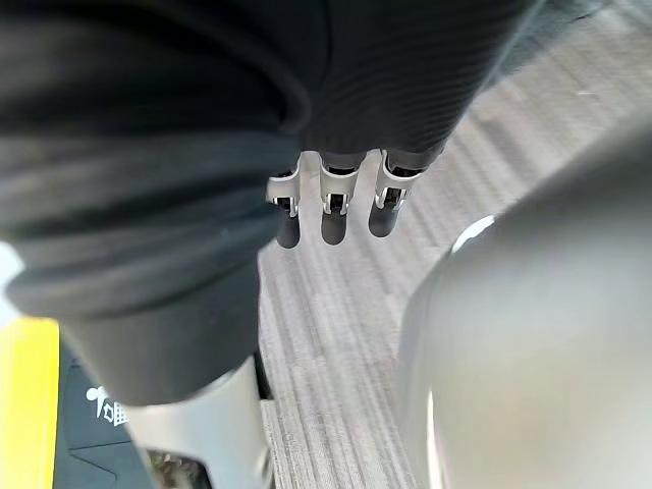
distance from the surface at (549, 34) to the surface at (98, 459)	109 cm
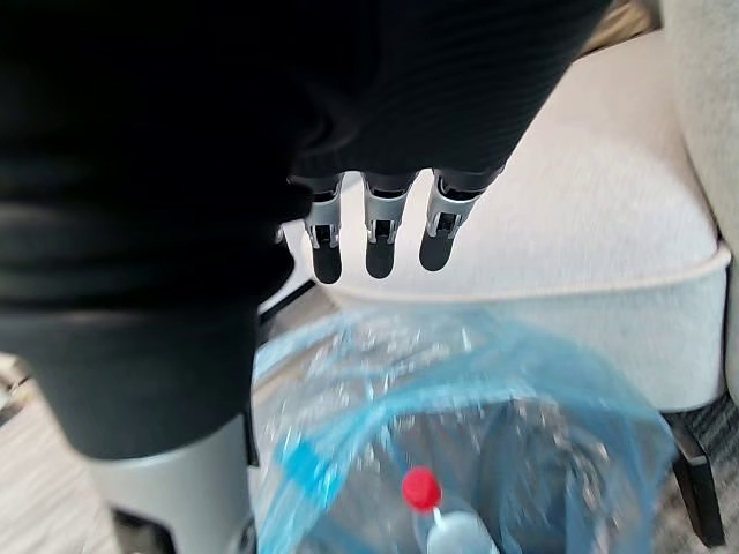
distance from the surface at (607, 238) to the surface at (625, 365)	11 cm
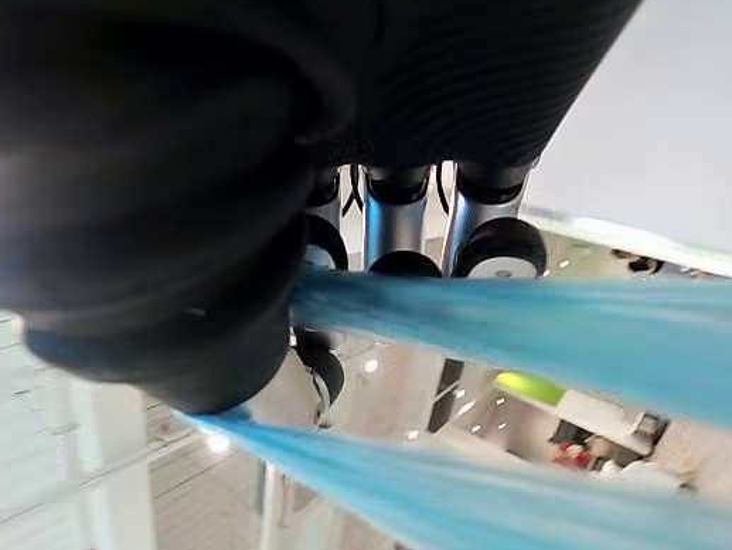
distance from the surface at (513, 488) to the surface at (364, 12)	7 cm
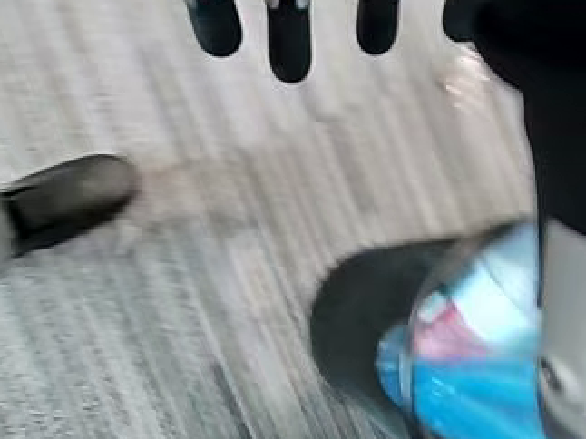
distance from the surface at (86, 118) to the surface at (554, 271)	55 cm
